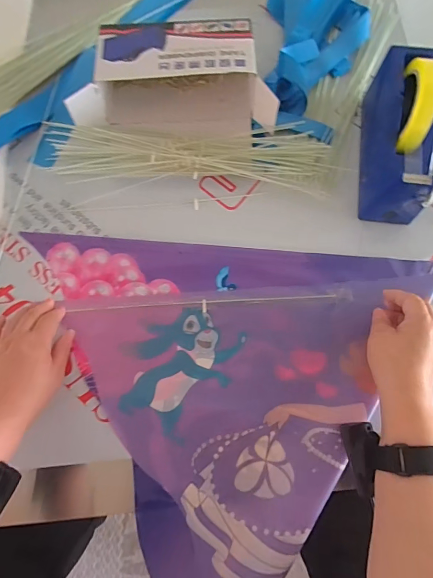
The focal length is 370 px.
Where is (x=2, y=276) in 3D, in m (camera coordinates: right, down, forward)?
(-0.285, -0.016, 0.490)

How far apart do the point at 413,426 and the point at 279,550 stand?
0.645 feet

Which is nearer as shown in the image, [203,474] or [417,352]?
[417,352]

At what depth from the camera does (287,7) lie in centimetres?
58.2

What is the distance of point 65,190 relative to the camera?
20.57 inches

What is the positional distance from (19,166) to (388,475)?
59.4cm

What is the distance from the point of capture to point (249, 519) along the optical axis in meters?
0.408

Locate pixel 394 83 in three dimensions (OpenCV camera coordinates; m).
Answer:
(0.222, -0.256, 0.458)

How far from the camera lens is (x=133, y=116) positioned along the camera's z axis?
55.3cm

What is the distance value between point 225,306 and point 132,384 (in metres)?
0.150

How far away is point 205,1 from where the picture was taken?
605 millimetres

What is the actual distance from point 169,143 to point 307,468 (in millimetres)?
446

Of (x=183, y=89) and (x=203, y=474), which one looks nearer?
(x=203, y=474)

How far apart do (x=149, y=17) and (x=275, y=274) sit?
0.473m

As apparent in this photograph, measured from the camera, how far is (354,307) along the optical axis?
468 mm

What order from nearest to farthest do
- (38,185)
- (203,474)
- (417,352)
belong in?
(417,352), (203,474), (38,185)

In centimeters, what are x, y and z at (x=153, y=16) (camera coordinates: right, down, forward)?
(-10.1, -44.2, 59.7)

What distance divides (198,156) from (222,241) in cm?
12.2

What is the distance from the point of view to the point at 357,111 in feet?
1.798

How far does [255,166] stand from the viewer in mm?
512

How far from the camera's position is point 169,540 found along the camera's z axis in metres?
0.411

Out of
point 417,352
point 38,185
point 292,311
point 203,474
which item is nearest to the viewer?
point 417,352

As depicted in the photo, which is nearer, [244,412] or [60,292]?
[244,412]
